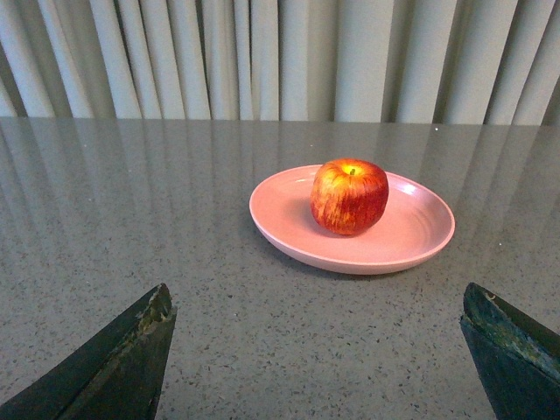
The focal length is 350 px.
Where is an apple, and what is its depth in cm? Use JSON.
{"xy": [351, 187], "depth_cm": 29.5}
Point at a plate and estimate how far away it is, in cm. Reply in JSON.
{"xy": [415, 227], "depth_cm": 34.3}
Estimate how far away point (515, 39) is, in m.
0.637
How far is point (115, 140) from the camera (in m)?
0.608
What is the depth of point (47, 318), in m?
0.243
